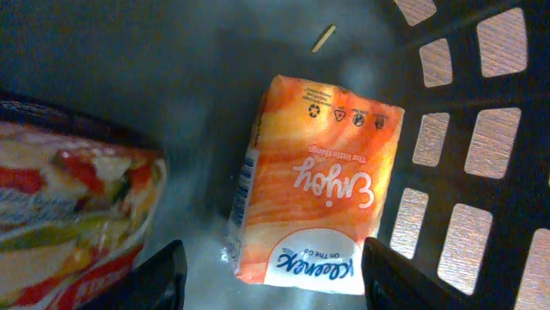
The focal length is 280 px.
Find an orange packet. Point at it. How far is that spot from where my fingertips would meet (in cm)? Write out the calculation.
Where the fingertips would meet: pixel (273, 254), depth ~ 9.5 cm
Orange packet: pixel (314, 180), depth ~ 9.8 cm
Ahead = object depth - fingertip depth = 9.8 - 9.5 = 0.3 cm
Right of the fingertips ~ 1.4 cm
Down from the fingertips ~ -2.5 cm
Total distance = sqrt(ahead**2 + right**2 + down**2) = sqrt(0.3**2 + 1.4**2 + (-2.5)**2) = 2.9 cm
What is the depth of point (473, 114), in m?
0.092
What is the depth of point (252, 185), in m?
0.099
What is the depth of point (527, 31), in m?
0.077
